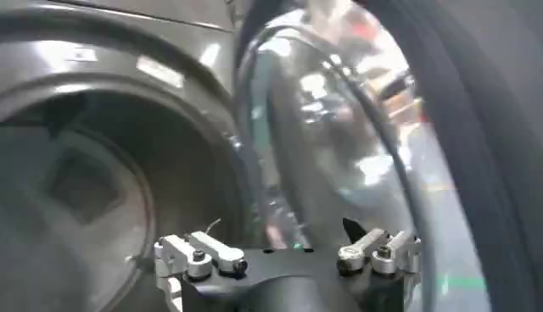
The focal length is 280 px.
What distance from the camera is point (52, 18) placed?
0.334m

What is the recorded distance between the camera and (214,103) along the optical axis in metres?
0.489

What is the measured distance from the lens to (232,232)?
0.517 metres

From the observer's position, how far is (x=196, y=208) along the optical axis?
0.494 m

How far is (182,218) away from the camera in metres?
0.483

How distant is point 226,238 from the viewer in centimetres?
51.2
